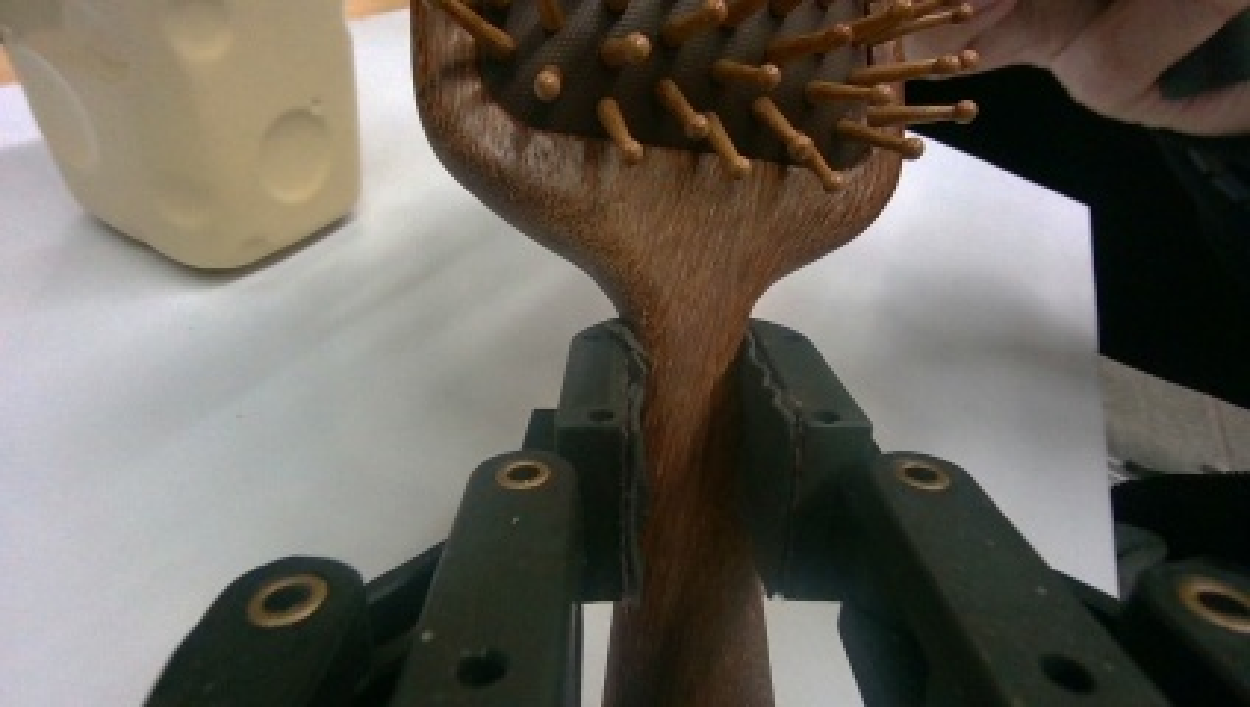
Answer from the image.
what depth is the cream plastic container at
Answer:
Maybe 196 mm.
